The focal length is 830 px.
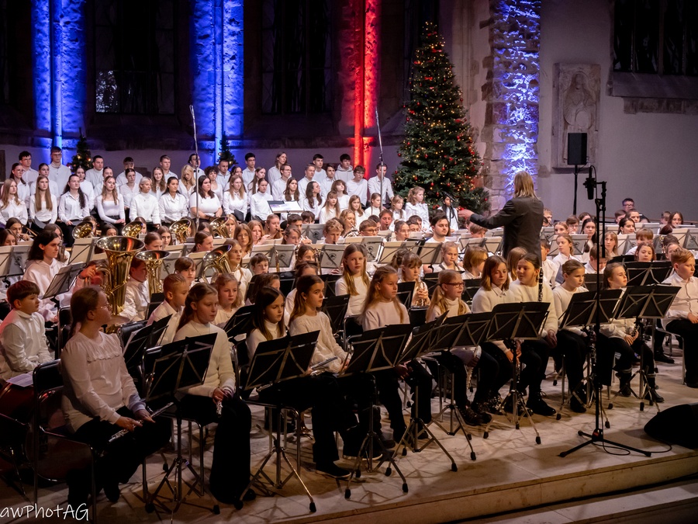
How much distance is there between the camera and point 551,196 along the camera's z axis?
1662 cm

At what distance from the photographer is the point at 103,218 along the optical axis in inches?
548

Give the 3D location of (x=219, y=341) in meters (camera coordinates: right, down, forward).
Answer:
(-0.85, 0.53, 5.46)

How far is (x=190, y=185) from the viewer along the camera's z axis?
14.7 m

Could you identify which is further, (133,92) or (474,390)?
(133,92)

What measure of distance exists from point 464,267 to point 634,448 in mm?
2722

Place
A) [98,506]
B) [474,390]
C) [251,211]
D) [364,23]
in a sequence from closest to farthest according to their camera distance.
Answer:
[98,506]
[474,390]
[251,211]
[364,23]

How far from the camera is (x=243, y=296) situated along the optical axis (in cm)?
789

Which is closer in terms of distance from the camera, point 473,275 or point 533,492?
point 533,492

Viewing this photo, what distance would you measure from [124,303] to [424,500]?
3397 mm

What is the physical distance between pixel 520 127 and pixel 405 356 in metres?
11.1

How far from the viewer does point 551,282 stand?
364 inches

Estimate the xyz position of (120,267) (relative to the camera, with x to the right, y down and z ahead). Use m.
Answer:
(-2.01, 0.05, 7.29)

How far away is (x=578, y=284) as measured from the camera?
7.55 m

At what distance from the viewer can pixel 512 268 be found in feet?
24.9

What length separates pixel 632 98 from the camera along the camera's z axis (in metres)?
17.6

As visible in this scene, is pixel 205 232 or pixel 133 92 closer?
pixel 205 232

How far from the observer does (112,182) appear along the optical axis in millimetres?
13773

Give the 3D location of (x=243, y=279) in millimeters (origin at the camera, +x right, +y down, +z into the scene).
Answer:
(-1049, 170, 8273)

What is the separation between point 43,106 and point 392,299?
13.3 m

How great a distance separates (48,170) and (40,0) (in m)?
5.32

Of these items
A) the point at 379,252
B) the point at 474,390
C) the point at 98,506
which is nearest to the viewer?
the point at 98,506

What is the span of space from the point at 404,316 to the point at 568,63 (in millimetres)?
11800
